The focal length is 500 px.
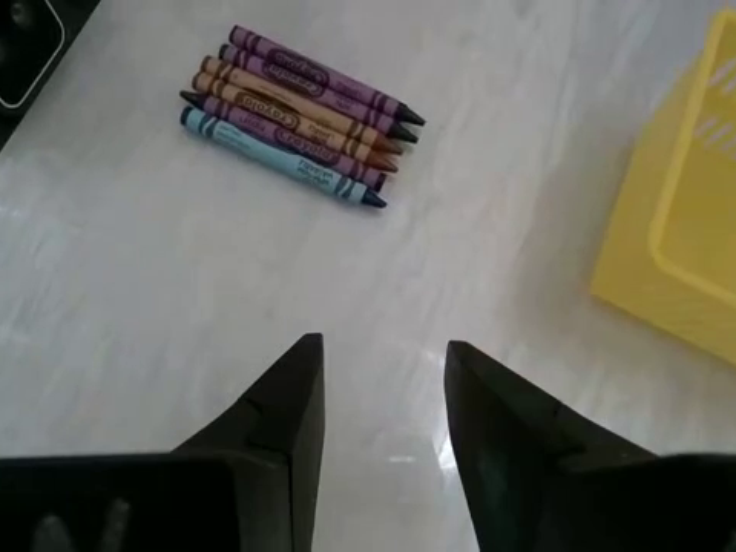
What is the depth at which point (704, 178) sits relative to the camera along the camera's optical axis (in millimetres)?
234

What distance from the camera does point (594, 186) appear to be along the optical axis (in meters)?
0.230

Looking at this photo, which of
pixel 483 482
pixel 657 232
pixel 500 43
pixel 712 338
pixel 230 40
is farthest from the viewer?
pixel 500 43

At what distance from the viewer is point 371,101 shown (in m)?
0.213

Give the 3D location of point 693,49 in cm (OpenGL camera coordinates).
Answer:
(16.7, 11.6, -26.2)

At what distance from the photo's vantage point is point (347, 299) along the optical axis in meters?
0.196

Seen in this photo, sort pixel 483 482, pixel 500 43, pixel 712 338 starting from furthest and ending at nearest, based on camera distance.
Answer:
pixel 500 43
pixel 712 338
pixel 483 482

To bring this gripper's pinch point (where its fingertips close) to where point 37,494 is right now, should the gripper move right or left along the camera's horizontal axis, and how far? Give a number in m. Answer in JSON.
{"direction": "left", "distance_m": 0.028}

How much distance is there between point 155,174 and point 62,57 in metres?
0.067

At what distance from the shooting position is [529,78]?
240 mm

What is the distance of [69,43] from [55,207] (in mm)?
74

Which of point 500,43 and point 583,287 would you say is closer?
point 583,287

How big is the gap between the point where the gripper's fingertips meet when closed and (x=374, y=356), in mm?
83

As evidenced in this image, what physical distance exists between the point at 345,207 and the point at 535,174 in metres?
0.088

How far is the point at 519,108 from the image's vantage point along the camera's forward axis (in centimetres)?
23.5

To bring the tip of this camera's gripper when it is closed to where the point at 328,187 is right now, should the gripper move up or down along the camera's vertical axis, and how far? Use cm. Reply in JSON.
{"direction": "up", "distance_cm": 5.5}

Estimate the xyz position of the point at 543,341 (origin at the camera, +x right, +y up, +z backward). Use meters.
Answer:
(0.071, -0.026, -0.205)

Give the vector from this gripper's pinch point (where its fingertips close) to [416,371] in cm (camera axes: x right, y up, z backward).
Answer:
(1.3, -1.8, -8.3)

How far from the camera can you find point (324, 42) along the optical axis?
227 mm

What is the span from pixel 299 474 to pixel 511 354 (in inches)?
5.91

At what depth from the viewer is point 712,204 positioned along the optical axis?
231 mm

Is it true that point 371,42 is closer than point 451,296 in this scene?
No

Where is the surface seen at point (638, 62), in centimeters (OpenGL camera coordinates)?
(13.5, 10.7, -25.4)

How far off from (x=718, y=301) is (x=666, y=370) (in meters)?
0.065

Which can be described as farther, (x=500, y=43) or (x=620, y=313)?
(x=500, y=43)

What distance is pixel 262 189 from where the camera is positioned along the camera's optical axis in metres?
0.203
